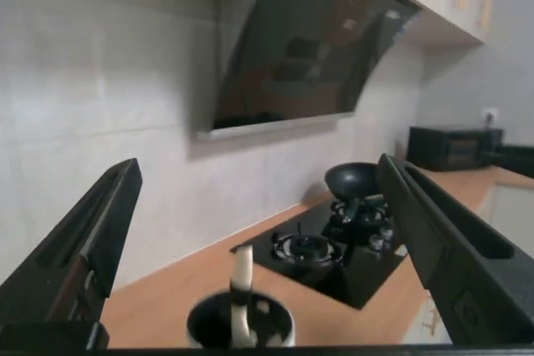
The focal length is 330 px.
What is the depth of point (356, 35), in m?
1.027
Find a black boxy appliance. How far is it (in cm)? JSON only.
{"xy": [447, 147], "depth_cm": 177.0}
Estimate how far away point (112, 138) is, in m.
0.758
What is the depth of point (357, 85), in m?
1.256
